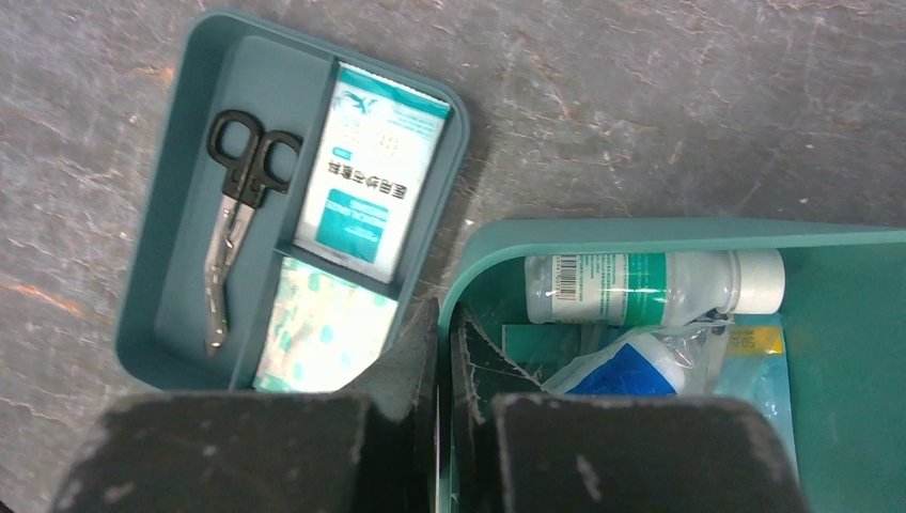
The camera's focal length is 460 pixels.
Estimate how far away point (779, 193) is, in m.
0.23
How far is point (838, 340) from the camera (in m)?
0.17
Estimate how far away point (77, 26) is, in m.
0.27
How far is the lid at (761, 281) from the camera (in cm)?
17.4
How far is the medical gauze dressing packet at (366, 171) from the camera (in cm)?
24.3
